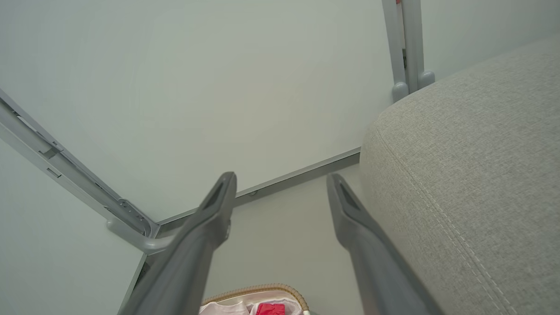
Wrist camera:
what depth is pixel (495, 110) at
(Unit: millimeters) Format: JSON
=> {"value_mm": 254}
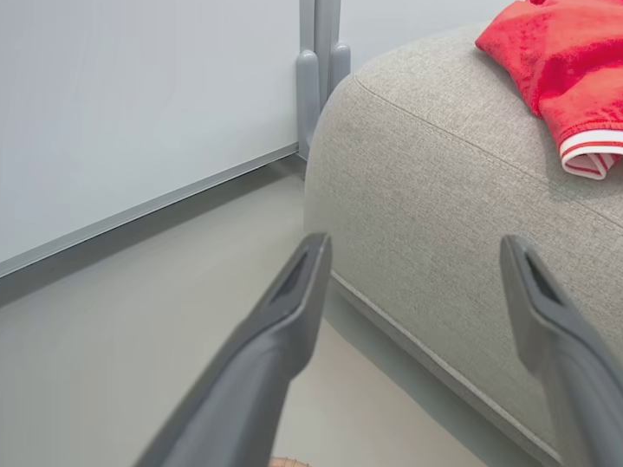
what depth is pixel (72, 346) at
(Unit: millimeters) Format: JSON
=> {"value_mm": 566}
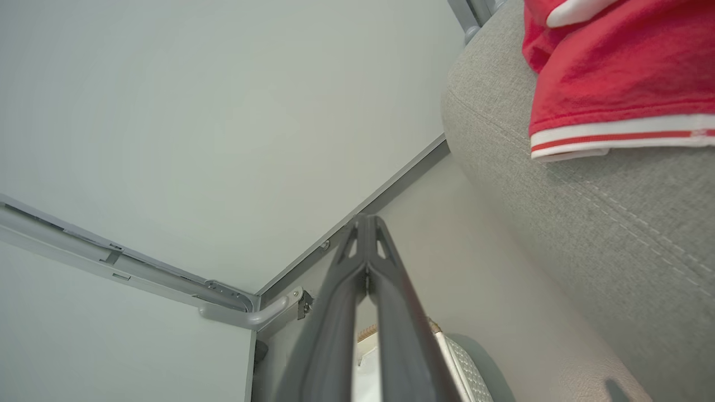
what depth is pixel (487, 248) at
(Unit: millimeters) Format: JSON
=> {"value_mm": 540}
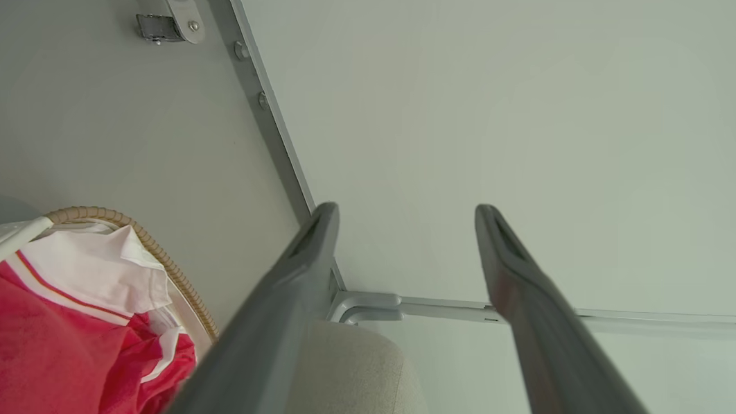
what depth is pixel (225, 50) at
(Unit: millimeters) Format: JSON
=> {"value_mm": 650}
